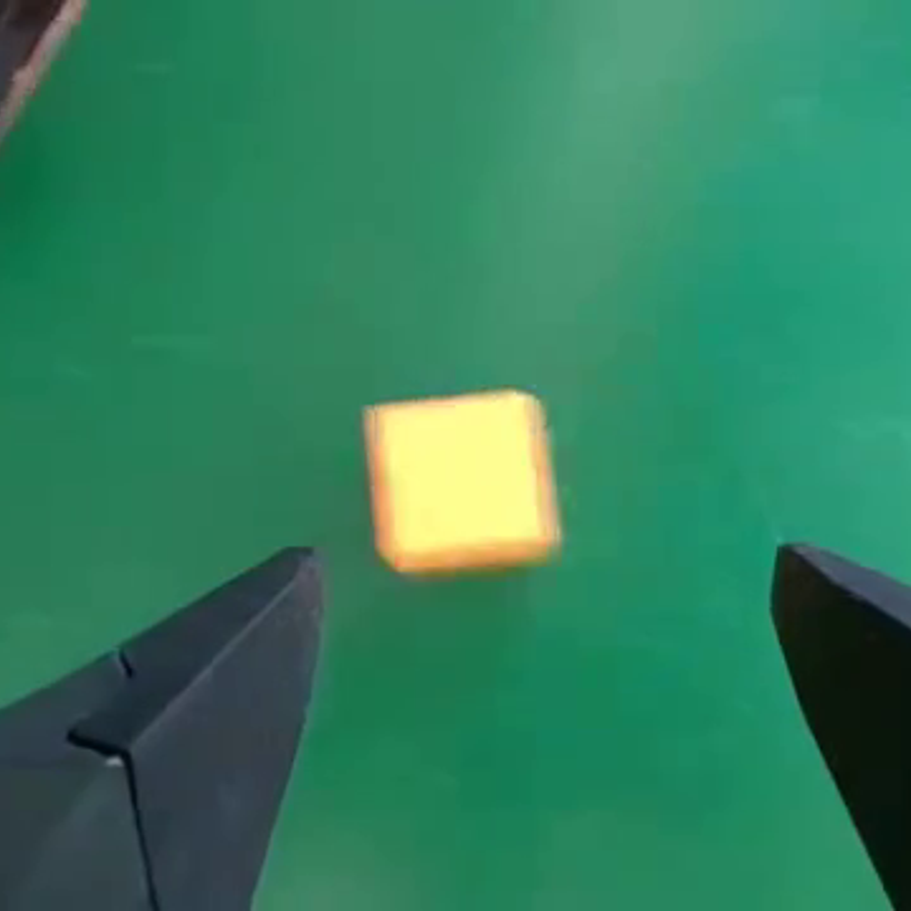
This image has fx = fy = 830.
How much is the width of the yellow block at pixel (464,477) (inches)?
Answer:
1.3 inches.
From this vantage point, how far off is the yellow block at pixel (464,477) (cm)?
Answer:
15.2 centimetres.
